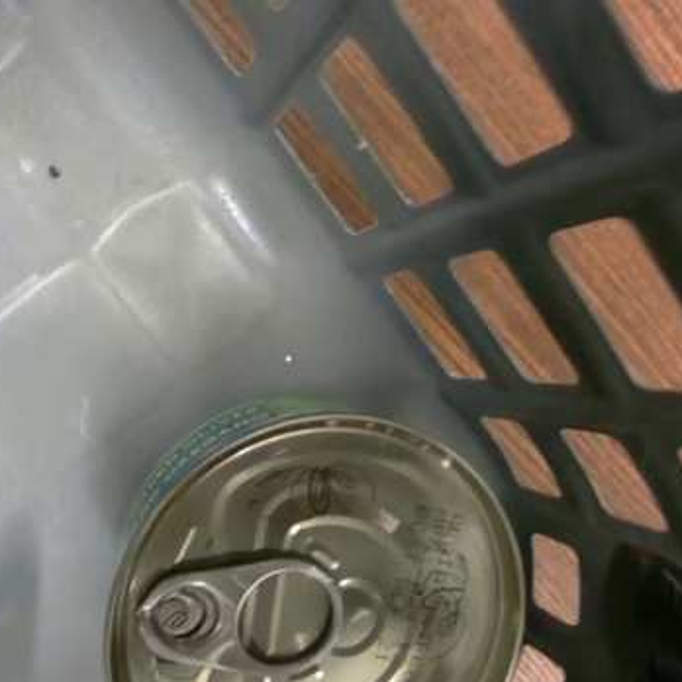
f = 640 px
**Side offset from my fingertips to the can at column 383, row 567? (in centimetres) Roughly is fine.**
right by 2

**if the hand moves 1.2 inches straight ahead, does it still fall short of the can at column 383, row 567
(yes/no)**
no

